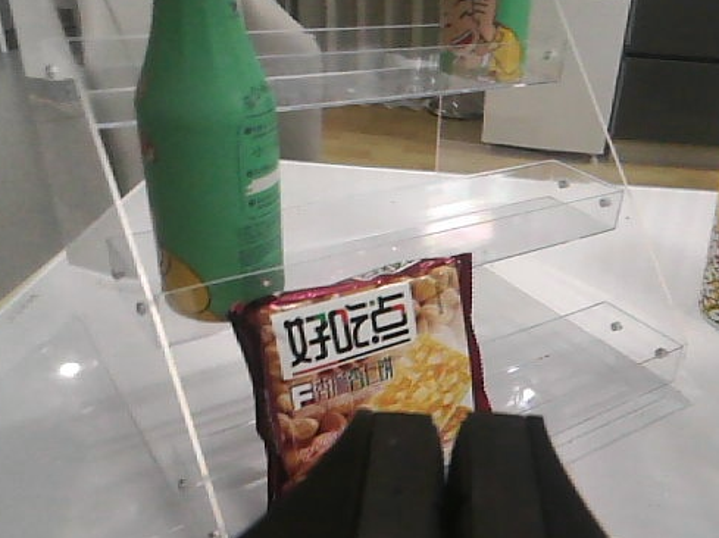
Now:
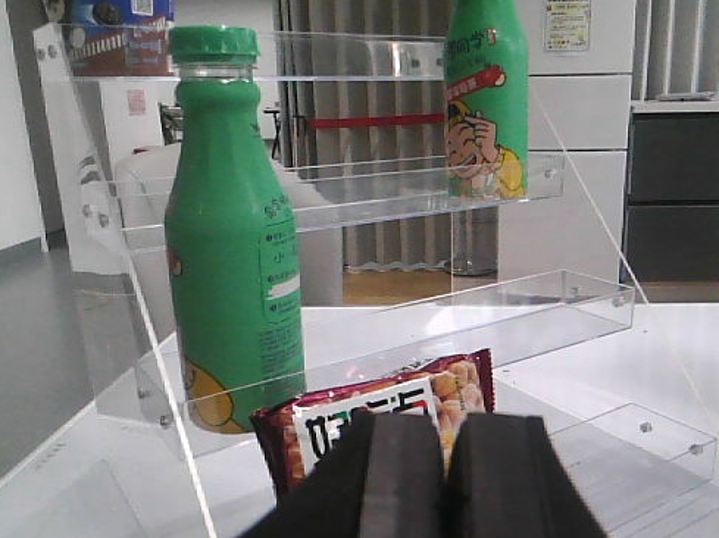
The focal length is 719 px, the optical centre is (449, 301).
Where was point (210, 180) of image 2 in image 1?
[186, 62]
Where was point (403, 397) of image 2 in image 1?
[382, 301]
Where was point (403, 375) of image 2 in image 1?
[383, 278]
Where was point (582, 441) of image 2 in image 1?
[554, 334]
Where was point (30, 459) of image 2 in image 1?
[1, 311]
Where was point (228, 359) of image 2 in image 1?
[205, 252]
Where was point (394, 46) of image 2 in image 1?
out of view
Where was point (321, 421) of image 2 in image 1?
[299, 322]
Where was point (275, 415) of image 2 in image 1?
[253, 313]
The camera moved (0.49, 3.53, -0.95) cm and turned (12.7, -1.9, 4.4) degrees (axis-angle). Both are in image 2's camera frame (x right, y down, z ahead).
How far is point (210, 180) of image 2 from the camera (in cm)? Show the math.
Match in image 1: (186, 62)
Lens distortion: small
Without the rotation = (186, 62) rotated by (-12.7, 1.9, -4.4) degrees = (213, 249)
Disparity in y = 249 - 180 = 69 px
Pixels from centre = 249 - 301 = -52 px
Depth = (focal length * move down - pixels from centre * move ahead) / disparity = (719 * 3.53 - (-52) * (-0.95)) / 69 = (2538.07 - 49.4) / 69 = 2488.67 / 69 = 36.1 cm
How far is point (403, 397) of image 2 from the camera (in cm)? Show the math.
Match in image 1: (382, 301)
Lens distortion: small
Without the rotation = (382, 301) rotated by (-12.7, 1.9, -4.4) degrees = (411, 467)
Disparity in y = 467 - 397 = 70 px
Pixels from centre = 467 - 301 = 166 px
Depth = (focal length * move down - pixels from centre * move ahead) / disparity = (719 * 3.53 - 166 * (-0.95)) / 70 = (2538.07 - (-157.7)) / 70 = 2695.77 / 70 = 38.5 cm
